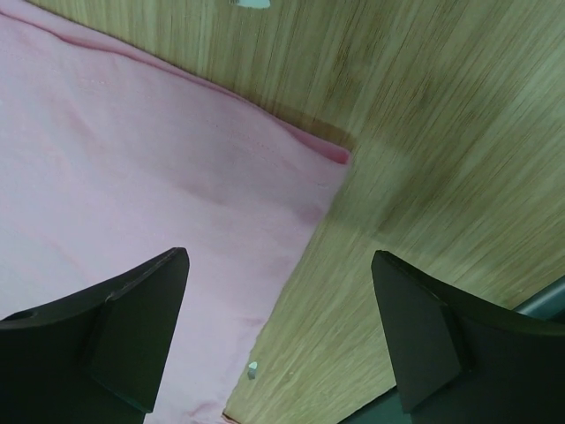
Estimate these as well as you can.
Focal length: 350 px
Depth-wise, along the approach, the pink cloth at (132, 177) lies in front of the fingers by 52 millimetres.
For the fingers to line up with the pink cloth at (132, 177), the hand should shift 79 millimetres left.
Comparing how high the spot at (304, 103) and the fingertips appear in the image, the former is higher.
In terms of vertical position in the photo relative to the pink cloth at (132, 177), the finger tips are further down.
